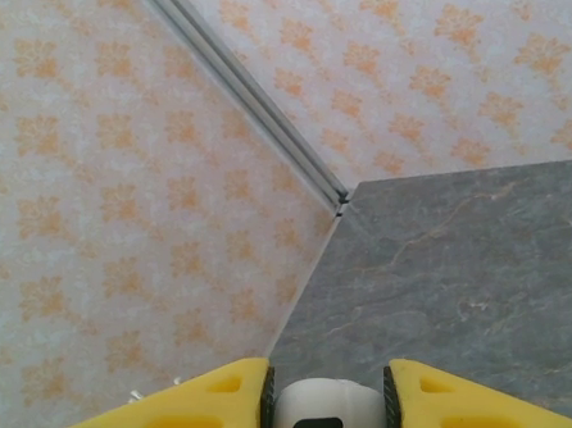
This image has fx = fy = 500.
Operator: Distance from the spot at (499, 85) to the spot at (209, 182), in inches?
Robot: 16.9 inches
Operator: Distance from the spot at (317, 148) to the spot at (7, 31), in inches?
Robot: 18.3 inches
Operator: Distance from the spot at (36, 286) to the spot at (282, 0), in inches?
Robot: 18.0 inches
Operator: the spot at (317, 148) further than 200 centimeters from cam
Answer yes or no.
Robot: no
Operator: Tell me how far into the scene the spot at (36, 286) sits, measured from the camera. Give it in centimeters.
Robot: 61.0 centimeters
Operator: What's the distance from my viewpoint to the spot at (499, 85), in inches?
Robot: 22.3 inches
